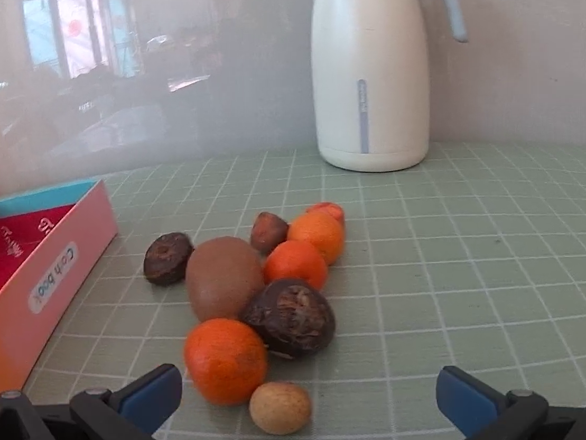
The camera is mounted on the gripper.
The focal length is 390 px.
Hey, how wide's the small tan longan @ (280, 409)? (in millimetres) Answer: 28
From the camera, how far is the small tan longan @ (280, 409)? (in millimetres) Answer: 162
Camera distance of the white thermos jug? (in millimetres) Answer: 325
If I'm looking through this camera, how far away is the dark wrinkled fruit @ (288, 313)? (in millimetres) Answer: 193
